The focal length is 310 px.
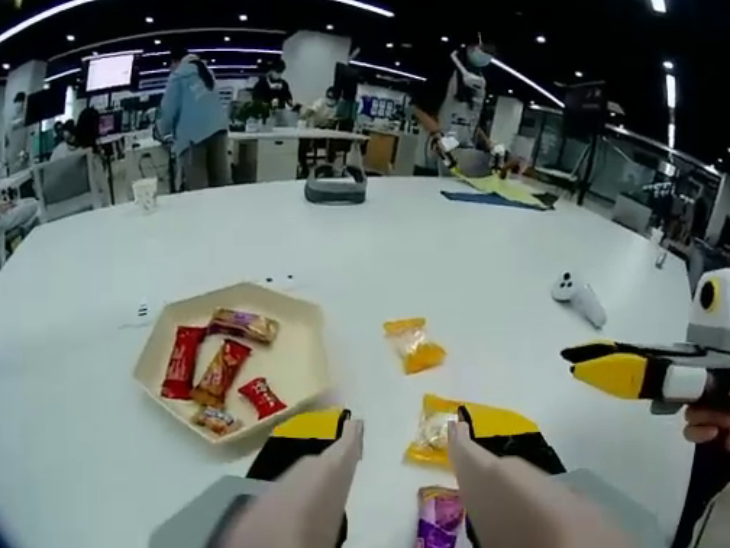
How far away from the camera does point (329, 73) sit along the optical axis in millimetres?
4663

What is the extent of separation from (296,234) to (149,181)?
1.436ft

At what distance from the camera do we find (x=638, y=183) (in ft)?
11.253

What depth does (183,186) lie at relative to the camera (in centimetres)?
210.9

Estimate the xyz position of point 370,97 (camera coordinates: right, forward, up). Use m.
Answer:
(0.021, 5.070, 3.288)

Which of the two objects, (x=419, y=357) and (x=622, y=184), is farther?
(x=622, y=184)

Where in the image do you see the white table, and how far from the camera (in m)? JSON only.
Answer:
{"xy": [404, 239], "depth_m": 0.625}

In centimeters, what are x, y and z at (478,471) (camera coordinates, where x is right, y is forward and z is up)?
(3.0, 6.8, -5.5)

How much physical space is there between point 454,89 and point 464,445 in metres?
1.547

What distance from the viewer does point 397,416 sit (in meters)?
0.262

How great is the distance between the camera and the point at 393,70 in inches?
195.63

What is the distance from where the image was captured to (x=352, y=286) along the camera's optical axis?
454mm

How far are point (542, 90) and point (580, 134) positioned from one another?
4118 mm

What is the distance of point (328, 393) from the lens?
27.9 cm

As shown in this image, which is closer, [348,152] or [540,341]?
[540,341]

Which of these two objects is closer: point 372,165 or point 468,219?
point 468,219

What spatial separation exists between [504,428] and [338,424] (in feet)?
0.176

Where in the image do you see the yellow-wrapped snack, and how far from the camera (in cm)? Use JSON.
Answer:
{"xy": [433, 429], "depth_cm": 23.3}

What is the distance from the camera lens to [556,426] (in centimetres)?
24.3
